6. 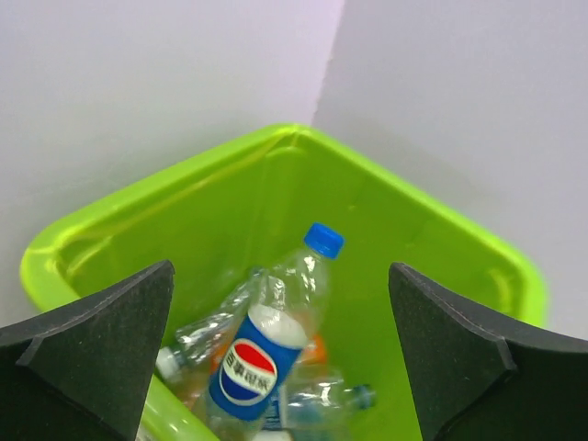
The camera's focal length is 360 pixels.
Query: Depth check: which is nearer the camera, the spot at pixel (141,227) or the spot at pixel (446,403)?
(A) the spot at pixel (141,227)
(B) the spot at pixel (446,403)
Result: B
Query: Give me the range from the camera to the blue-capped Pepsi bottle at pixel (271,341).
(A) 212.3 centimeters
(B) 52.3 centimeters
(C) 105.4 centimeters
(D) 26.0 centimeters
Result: D
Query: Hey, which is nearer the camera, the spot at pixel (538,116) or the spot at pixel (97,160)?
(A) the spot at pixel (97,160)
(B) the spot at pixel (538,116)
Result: A
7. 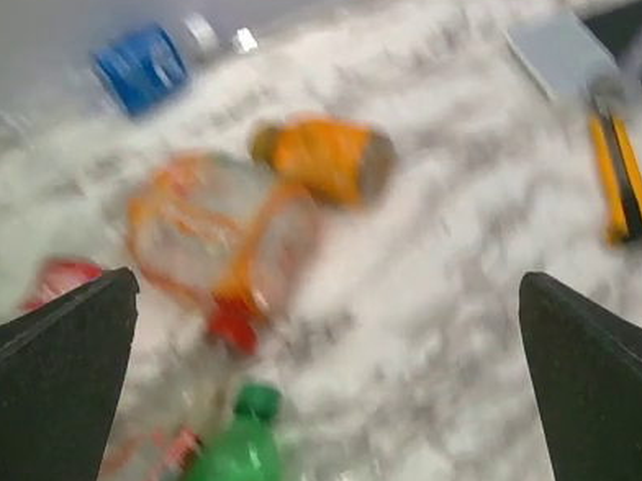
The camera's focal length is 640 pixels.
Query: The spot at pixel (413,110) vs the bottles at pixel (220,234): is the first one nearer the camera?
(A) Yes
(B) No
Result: B
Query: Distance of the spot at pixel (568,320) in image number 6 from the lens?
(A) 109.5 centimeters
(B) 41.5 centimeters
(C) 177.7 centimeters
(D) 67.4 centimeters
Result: B
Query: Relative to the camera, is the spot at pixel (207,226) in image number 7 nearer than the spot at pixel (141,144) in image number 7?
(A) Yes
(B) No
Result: A
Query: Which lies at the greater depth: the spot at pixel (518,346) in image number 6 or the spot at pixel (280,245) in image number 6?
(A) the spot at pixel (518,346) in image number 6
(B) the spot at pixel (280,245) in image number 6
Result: B
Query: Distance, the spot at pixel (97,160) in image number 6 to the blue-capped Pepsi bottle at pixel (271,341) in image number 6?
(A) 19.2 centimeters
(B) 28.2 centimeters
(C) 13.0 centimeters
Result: A
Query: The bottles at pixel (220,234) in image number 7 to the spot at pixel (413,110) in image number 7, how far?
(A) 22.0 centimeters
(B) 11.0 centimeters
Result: A
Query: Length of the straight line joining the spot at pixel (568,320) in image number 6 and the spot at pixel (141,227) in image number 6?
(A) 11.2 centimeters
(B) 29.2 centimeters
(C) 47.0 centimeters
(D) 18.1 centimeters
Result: C
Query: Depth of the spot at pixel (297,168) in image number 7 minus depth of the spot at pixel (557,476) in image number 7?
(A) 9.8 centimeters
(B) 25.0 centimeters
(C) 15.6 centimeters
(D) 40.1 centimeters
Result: D
